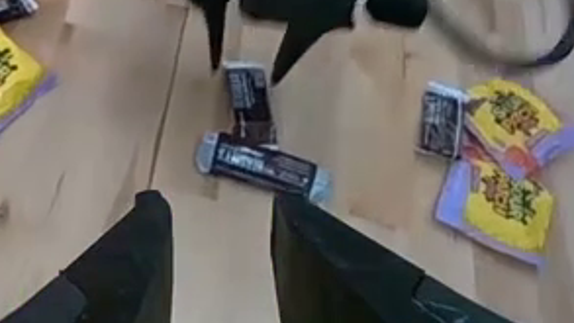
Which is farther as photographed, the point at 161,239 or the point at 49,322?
the point at 161,239

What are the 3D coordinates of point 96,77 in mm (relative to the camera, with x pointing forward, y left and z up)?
(425, 132, 58)

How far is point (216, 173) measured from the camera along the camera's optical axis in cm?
42.2

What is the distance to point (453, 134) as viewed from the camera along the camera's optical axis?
498 millimetres

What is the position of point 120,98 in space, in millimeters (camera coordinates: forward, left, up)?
(423, 115, 43)

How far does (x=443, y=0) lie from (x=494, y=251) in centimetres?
23.0

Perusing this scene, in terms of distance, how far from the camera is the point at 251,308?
0.39 meters

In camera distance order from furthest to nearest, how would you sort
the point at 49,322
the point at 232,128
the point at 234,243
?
the point at 232,128, the point at 234,243, the point at 49,322

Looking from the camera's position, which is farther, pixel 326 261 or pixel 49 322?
pixel 326 261

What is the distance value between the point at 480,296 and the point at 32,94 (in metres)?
0.32

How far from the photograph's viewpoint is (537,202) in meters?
0.50

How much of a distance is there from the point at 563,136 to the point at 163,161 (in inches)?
12.21

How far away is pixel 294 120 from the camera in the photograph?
0.47 meters

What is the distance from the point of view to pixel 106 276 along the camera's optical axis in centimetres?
7.2

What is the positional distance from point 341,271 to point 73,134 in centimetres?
35.3

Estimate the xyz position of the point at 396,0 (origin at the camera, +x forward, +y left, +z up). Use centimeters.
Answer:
(39.3, -6.4, 9.7)

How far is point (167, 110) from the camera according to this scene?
43.2 cm

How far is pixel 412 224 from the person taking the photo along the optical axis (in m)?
0.46

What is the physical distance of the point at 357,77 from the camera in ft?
1.65

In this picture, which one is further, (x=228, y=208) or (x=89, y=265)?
(x=228, y=208)

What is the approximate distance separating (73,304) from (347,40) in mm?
472

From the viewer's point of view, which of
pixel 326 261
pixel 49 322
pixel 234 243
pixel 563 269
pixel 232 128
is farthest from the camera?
pixel 563 269

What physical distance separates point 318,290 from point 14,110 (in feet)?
1.18
